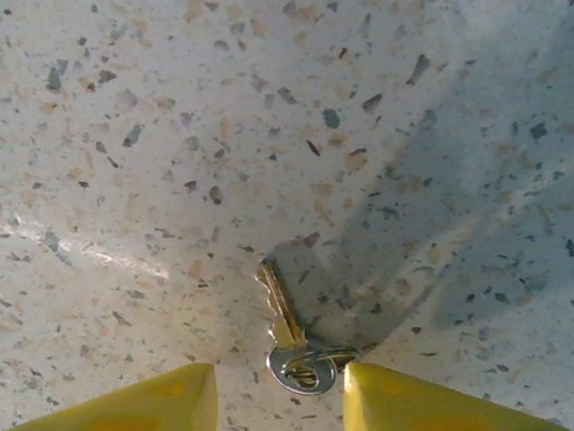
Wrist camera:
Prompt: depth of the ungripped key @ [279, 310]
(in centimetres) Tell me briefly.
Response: Roughly 9.3 cm from the viewpoint.

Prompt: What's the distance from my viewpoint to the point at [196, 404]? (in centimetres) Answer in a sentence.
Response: It's 7.5 cm away.

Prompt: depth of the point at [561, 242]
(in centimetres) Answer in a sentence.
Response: It's roughly 8.5 cm from the lens.

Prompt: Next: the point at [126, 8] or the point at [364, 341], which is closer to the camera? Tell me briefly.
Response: the point at [126, 8]

